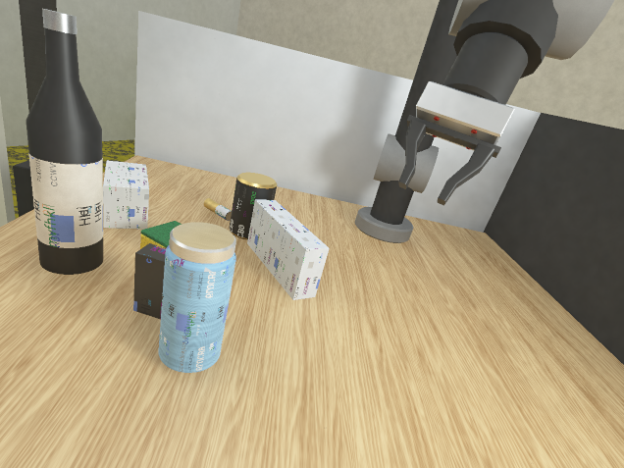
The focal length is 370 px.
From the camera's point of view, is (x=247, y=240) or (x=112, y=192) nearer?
(x=112, y=192)

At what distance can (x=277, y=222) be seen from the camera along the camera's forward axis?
0.584 metres

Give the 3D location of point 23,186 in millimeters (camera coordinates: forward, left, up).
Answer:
(1556, 1224, 198)

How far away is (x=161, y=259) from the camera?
41.6 cm

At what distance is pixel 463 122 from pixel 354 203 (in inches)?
29.17

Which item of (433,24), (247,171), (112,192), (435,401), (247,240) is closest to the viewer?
(435,401)

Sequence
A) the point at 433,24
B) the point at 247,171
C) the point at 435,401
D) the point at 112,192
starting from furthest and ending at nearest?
the point at 247,171
the point at 433,24
the point at 112,192
the point at 435,401

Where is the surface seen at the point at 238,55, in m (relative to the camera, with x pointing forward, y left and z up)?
(0.916, 0.178, 0.429)

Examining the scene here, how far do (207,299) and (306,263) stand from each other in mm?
206

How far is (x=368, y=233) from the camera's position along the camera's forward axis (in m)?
0.853

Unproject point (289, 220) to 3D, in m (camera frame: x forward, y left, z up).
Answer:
(0.599, 0.036, 0.021)

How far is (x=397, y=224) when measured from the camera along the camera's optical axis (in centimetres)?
86.6

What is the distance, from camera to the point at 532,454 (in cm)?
39.8

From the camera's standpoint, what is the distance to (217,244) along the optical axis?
13.34 inches

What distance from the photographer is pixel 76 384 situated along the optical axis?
0.341 meters

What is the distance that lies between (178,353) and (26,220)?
15.87 inches

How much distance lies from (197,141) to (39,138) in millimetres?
603

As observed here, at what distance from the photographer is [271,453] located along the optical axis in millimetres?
326

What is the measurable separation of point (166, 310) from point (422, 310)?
41.6cm

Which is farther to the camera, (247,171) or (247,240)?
(247,171)

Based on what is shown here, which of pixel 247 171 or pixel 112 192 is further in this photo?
pixel 247 171

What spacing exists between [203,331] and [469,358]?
375 mm

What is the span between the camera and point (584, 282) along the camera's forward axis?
0.723 meters
